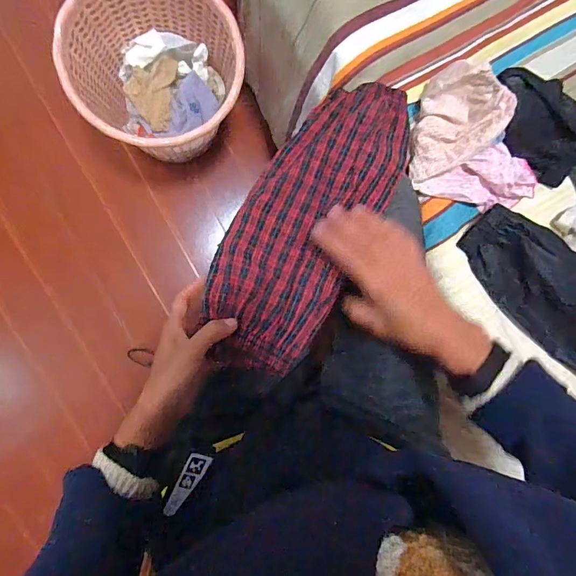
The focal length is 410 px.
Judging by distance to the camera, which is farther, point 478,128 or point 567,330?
point 567,330

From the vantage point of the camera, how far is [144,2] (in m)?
0.665

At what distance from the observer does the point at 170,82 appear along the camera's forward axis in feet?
2.406

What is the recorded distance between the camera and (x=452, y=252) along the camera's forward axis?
0.537 m

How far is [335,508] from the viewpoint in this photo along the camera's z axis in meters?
0.425

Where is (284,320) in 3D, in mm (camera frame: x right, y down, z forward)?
(-4, 33, 416)

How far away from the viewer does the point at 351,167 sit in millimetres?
454

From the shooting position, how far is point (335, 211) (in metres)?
0.418

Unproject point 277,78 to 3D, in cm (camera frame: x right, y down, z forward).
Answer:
(-1.7, -34.8, 67.2)

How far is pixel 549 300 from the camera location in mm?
540

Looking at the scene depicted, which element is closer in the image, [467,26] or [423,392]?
[423,392]

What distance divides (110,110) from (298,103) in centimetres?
37.9

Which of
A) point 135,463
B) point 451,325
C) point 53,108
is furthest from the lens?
point 53,108

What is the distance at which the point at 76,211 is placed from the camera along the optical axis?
2.846 ft

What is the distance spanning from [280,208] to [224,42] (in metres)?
0.404

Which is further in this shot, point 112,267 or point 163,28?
point 112,267

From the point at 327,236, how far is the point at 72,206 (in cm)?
69.1

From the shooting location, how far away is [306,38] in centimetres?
53.7

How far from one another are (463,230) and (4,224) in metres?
0.873

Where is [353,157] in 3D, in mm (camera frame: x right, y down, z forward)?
(75, -148, 460)

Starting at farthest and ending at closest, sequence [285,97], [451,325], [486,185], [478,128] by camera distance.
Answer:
1. [285,97]
2. [486,185]
3. [478,128]
4. [451,325]

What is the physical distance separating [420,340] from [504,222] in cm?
23.6

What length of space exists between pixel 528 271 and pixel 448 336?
0.775 ft
